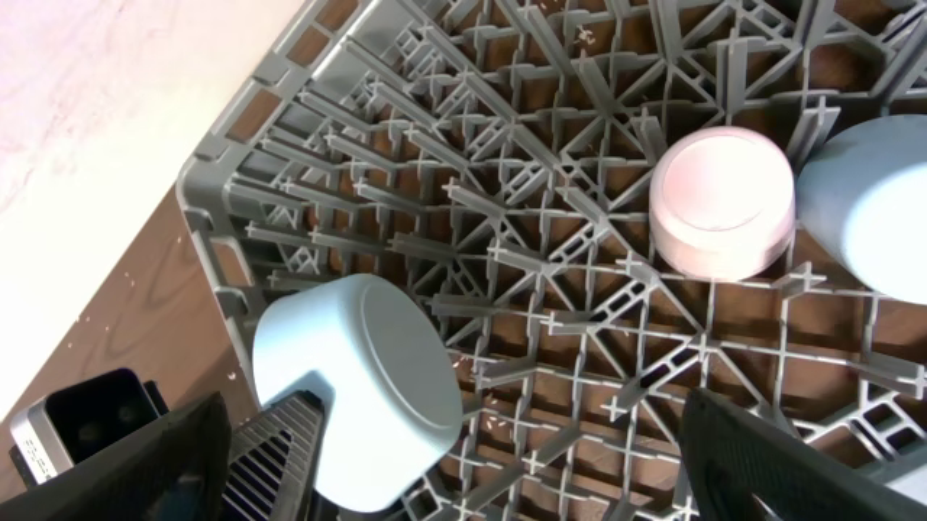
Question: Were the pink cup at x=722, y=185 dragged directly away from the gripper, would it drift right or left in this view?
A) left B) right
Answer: B

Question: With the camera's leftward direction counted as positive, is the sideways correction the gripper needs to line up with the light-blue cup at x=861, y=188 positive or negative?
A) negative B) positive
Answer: A

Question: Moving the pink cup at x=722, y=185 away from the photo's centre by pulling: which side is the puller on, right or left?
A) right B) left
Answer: A

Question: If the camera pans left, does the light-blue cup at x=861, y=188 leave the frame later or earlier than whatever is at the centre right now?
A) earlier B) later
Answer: A

